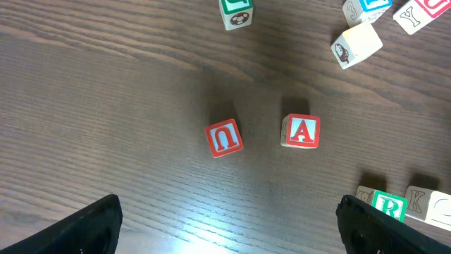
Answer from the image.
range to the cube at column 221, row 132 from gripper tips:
12 cm.
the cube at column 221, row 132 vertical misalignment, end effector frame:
Down 3 cm.
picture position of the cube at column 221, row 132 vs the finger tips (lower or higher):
Higher.
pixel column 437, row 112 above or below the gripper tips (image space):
Above.
